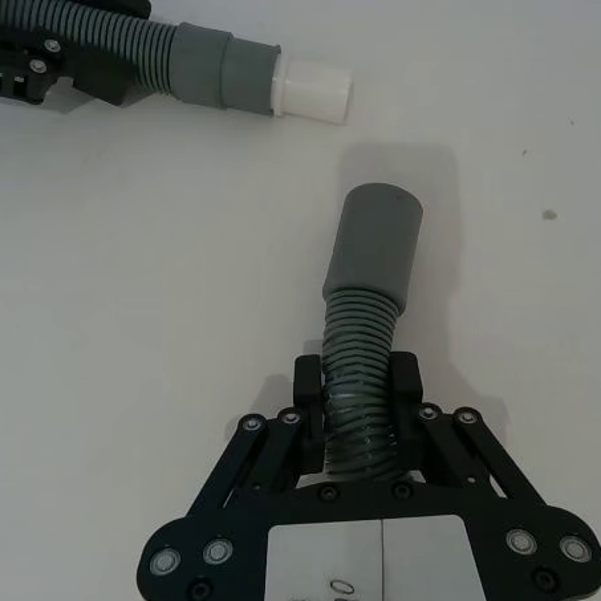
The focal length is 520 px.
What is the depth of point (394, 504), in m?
0.108
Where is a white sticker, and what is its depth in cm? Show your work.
Pixel: (381, 577)
Edge pixels: (267, 576), (478, 576)
Apparent size = 478 - 267 = 211 px
Real size ≈ 3.8 cm
Distance from the camera = focal length × real size / apparent size = 520 × 3.8 / 211 = 9.4 cm
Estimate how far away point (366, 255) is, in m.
0.164
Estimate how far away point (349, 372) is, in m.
0.154
